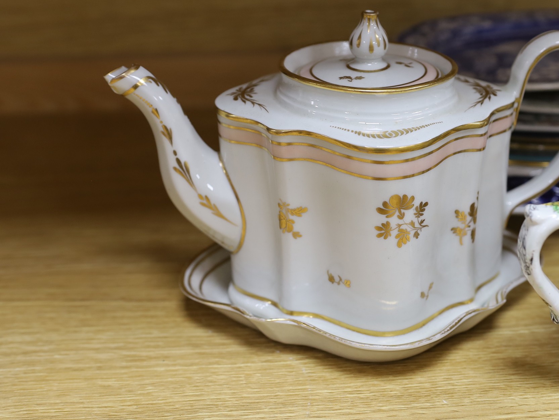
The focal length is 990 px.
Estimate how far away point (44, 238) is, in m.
0.664
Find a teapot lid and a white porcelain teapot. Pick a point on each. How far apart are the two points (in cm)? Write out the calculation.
Teapot lid: at (368, 62), depth ≈ 54.9 cm
White porcelain teapot: at (359, 178), depth ≈ 50.7 cm
Gap across the image ≈ 6.4 cm
Depth gap = 54.9 − 50.7 = 4.2 cm
Distance = √(gap across the image² + depth gap²) = √(6.4² + 4.2²) = 7.7 cm
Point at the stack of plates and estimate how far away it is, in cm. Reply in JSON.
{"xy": [555, 84], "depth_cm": 62.9}
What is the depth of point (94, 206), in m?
0.703
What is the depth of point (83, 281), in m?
0.619
